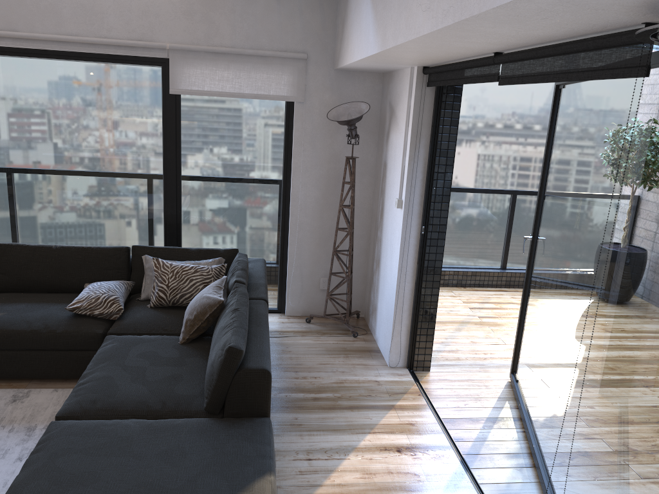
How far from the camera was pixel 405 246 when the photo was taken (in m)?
3.86

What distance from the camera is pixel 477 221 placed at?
6106 mm

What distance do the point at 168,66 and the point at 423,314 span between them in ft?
8.74

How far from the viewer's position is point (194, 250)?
424 cm

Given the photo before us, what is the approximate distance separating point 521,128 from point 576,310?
39.3 meters

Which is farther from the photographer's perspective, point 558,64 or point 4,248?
point 4,248

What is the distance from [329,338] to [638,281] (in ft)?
9.26

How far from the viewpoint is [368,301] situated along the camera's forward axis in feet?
15.9

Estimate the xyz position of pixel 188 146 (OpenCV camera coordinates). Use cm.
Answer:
(-112, -87, 455)

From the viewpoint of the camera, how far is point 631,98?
2.23m

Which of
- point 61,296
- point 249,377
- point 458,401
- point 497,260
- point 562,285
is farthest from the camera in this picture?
point 497,260

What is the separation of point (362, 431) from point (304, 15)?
304 cm

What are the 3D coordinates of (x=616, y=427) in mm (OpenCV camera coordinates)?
(1019, 609, 2024)

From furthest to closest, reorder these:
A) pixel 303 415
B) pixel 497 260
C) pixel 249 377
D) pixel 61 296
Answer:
pixel 497 260 → pixel 61 296 → pixel 303 415 → pixel 249 377

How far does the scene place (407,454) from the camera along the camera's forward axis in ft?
10.0

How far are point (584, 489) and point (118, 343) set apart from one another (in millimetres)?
2518

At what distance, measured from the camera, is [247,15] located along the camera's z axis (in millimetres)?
4273

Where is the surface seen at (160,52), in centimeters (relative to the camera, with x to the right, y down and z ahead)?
(-126, -152, 425)

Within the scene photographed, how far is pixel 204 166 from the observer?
461 cm

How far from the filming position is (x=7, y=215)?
4.52m

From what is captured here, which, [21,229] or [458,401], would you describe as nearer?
[458,401]

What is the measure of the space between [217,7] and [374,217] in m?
2.00

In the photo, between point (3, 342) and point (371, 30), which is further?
point (3, 342)
